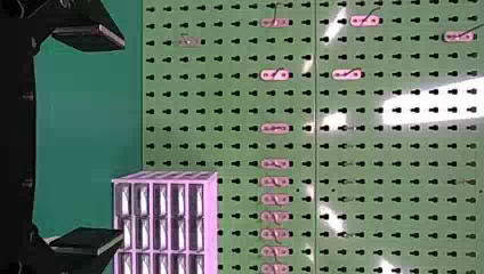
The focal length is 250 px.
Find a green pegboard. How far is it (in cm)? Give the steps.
Pixel: (380, 151)
Edge pixels: (144, 137), (477, 137)
Size in pixels = 477 - 144 = 333 px
Physical size ≈ 92.9 cm
Depth = focal length · physical size / size in pixels = 250 · 92.9 / 333 = 69.7 cm
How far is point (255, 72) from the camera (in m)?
0.697
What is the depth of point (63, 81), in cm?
42.4
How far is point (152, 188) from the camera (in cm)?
55.8
